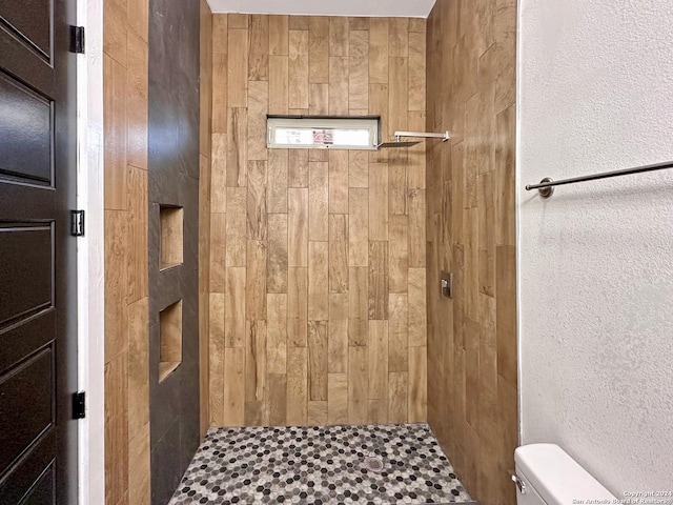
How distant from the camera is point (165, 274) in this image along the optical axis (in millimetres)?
1539

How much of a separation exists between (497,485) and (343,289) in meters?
1.30

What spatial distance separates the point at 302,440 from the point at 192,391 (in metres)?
0.74

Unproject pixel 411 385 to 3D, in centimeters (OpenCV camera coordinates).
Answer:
(52, 92, 222)

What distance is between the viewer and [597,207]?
0.86 m

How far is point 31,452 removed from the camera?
2.82 feet

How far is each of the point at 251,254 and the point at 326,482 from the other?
1399mm

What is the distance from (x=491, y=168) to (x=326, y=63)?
142 centimetres

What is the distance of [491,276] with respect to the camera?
4.59 ft

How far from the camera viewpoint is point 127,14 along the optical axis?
1.22 m

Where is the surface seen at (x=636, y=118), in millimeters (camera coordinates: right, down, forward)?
(705, -315, 751)

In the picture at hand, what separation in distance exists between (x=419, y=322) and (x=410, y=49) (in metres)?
1.88

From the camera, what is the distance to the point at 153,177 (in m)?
1.40

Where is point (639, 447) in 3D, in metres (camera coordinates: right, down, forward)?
(0.70, 0.45, 0.74)

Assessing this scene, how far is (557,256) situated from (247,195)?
1791 mm

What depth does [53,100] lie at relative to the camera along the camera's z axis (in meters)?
0.95

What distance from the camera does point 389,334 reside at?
2.23 m

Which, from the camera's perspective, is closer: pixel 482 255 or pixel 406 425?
pixel 482 255

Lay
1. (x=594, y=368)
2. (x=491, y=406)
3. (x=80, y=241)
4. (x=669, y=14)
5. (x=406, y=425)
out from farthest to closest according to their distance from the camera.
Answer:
(x=406, y=425) > (x=491, y=406) > (x=80, y=241) > (x=594, y=368) > (x=669, y=14)

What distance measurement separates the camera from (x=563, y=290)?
99 centimetres

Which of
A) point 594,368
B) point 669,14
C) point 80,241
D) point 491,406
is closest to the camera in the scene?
point 669,14

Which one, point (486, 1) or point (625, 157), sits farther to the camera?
point (486, 1)

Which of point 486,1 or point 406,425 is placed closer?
point 486,1
